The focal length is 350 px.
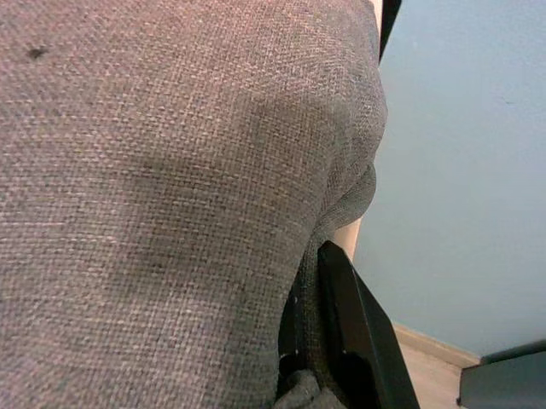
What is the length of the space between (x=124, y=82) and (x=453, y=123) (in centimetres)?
32.7

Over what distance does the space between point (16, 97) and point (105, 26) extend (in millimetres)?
20

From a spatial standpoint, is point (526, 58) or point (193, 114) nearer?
point (193, 114)

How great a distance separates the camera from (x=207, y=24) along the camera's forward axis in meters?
0.068

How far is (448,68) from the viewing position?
27.9 cm

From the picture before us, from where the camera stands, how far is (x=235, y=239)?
6.1cm

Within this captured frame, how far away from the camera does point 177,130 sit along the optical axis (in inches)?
2.41

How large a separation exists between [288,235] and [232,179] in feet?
0.049

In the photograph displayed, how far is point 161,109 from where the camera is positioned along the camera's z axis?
0.062 meters

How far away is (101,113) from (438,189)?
40.2 cm

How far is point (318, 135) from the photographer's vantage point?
0.233 feet

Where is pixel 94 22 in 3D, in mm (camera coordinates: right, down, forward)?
(-34, -34, 65)

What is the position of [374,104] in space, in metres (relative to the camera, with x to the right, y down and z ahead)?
(0.025, -0.024, 0.087)

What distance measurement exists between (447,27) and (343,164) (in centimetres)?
23.8

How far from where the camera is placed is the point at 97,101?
2.43 inches

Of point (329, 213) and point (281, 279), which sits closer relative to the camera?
point (281, 279)

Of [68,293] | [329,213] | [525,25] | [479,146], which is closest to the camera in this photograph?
[68,293]

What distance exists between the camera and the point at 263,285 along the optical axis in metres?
0.061

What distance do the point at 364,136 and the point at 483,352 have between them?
2.678 feet

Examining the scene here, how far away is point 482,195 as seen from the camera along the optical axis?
37.8cm

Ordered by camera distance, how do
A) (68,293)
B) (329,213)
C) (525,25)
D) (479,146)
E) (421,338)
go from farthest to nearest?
(421,338) → (479,146) → (525,25) → (329,213) → (68,293)

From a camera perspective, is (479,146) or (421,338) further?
(421,338)

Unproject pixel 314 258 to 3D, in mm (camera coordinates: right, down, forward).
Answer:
(10, 14, 85)
